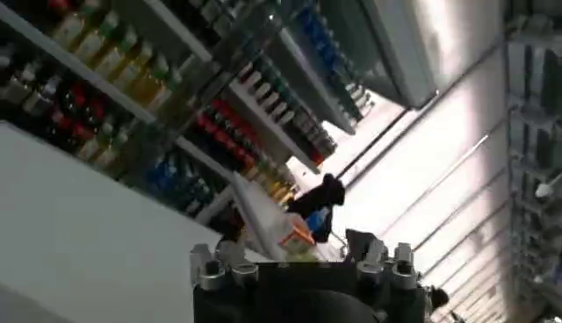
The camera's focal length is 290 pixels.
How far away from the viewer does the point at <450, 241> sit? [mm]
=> I'd estimate 4060 mm.
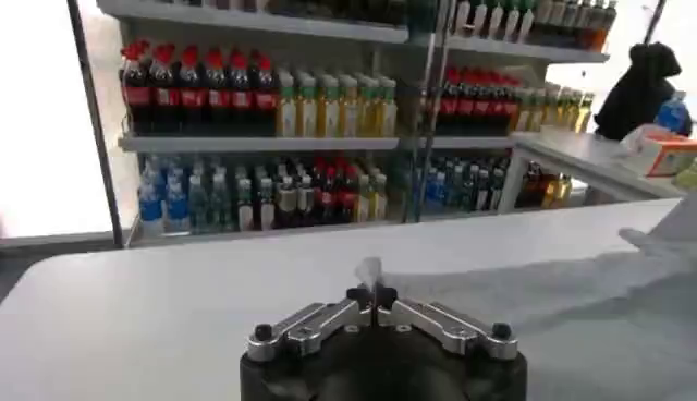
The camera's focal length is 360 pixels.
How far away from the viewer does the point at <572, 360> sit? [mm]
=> I'd estimate 320 mm.
